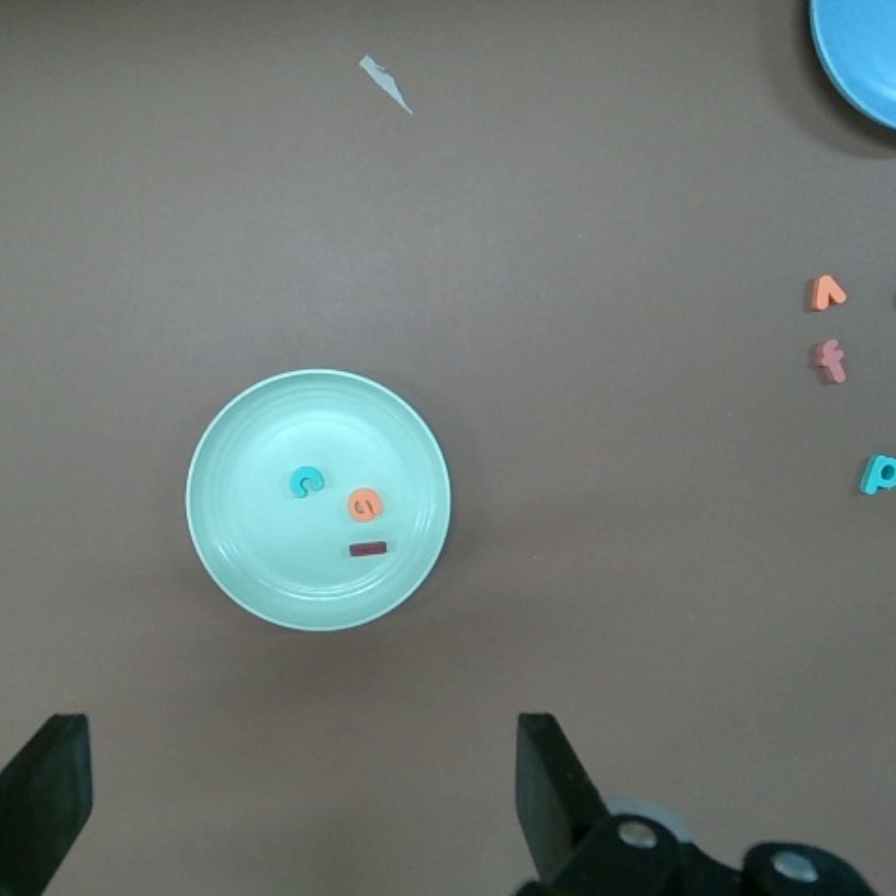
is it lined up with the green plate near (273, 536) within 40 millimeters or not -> no
